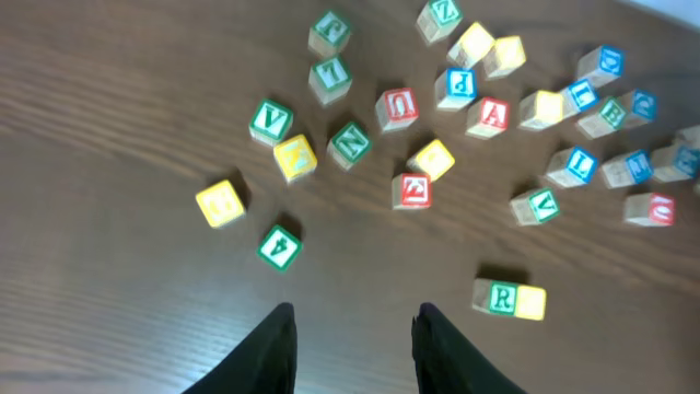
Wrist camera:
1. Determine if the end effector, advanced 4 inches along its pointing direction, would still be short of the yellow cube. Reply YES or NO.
YES
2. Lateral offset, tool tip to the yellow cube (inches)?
6.8 inches to the right
